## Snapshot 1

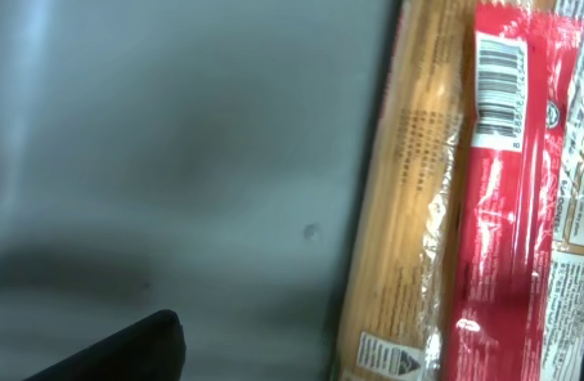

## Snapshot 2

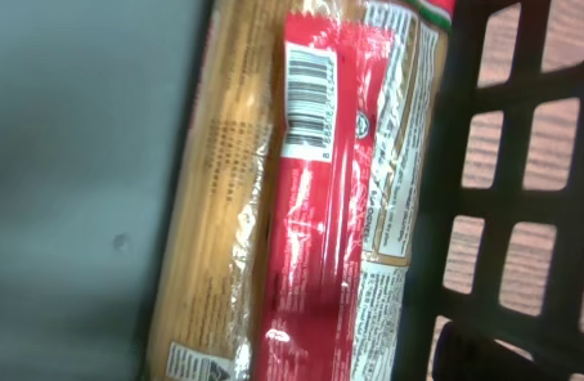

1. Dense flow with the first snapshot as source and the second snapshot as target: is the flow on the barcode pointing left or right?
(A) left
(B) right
(A)
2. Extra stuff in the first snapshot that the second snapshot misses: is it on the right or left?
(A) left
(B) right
(A)
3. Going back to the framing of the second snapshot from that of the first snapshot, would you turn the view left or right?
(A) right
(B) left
(A)
